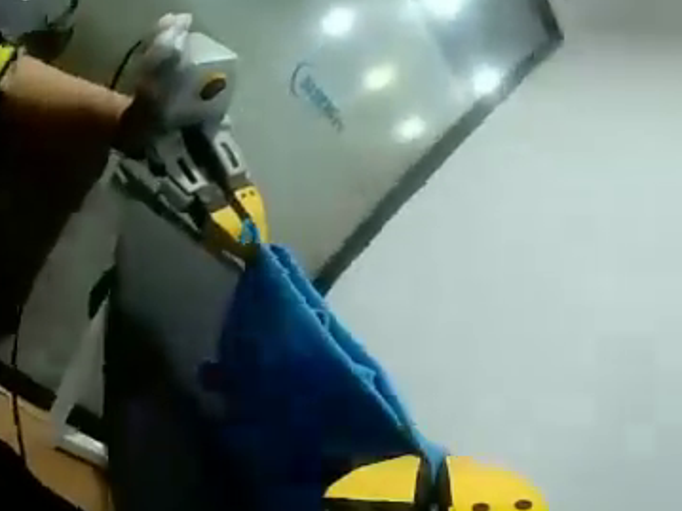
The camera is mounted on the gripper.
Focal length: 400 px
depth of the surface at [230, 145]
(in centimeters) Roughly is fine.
approx. 33 cm
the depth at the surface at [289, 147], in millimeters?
approx. 1163 mm
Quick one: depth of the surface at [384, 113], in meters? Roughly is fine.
approx. 1.25 m
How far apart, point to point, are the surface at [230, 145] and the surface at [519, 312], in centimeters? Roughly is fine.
approx. 77 cm
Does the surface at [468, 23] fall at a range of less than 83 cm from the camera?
no
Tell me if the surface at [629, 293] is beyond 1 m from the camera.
no
